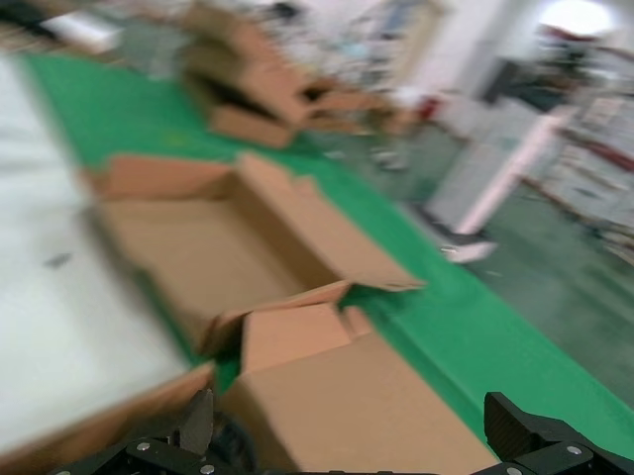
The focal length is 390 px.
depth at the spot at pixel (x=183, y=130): 71cm
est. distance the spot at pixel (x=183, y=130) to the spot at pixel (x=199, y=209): 26cm
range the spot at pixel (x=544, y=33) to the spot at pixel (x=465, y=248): 509cm
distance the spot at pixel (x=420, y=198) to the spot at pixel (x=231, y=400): 365cm
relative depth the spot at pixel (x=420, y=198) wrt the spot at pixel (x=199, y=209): 323cm
